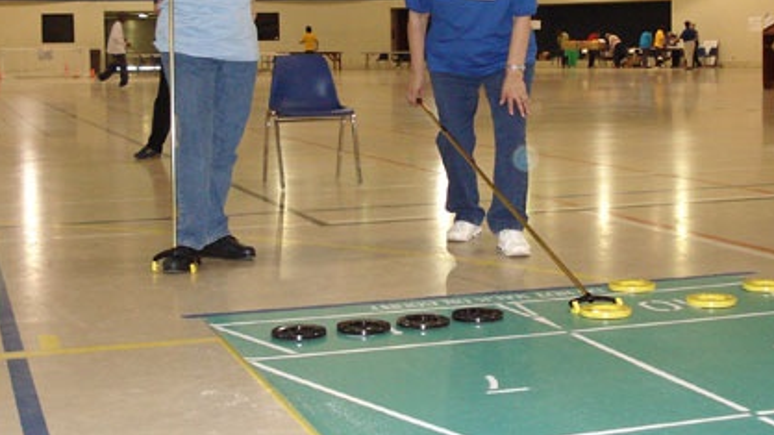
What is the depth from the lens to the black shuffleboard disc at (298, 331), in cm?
351.6
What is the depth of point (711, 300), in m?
3.865
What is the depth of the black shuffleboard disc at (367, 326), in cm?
357.8
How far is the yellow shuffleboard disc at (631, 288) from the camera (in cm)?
410.9
